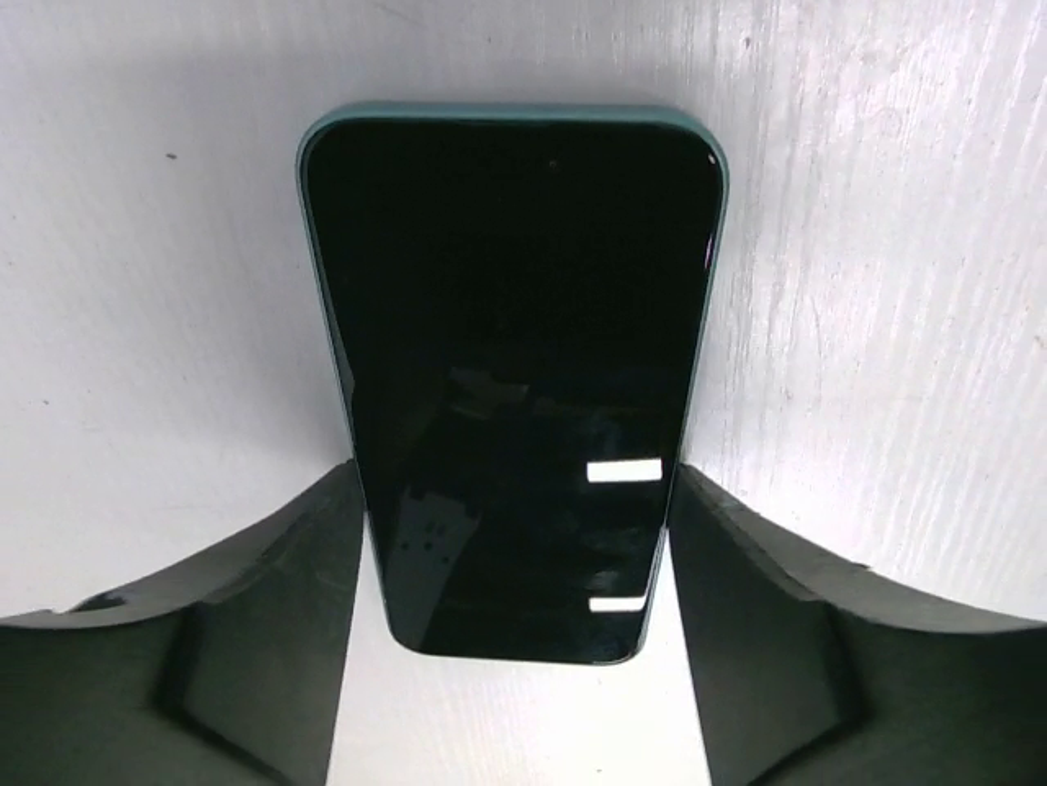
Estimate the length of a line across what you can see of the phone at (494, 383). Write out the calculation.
Actual span ~ 6.4 cm
Endpoints: (341, 382), (690, 386)
Span in pixels = sqrt((690 - 341)**2 + (386 - 382)**2) = 349 px
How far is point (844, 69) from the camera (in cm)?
9.6
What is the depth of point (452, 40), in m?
0.096
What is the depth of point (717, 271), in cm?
11.6
